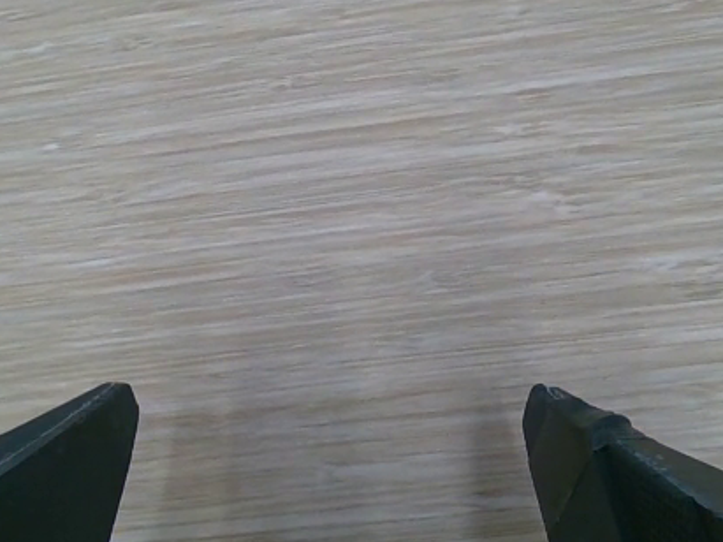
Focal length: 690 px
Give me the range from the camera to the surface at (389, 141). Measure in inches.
The camera is 8.3 in from the surface at (389, 141).
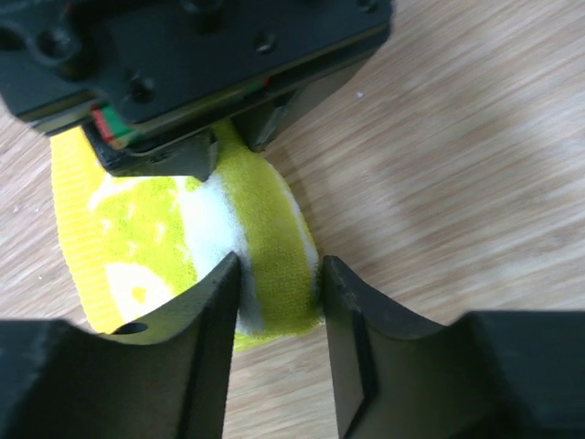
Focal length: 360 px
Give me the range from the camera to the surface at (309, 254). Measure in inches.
The camera is 5.5 in from the surface at (309, 254).
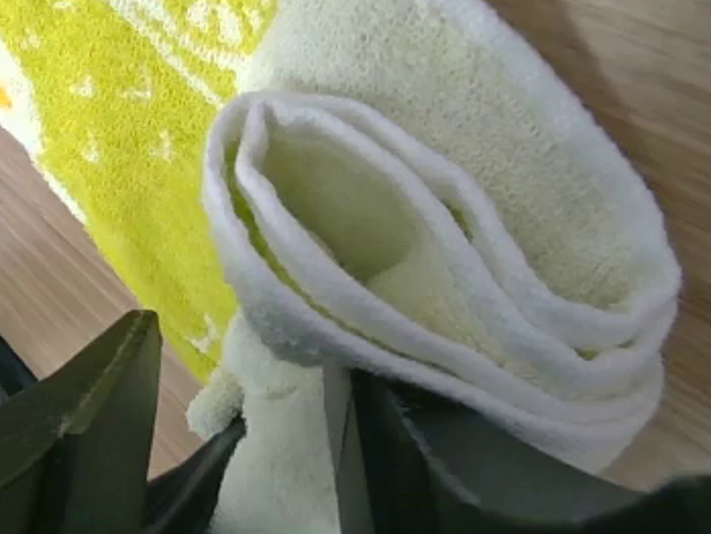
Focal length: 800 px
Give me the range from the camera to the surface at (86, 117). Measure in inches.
The camera is 6.5 in from the surface at (86, 117).
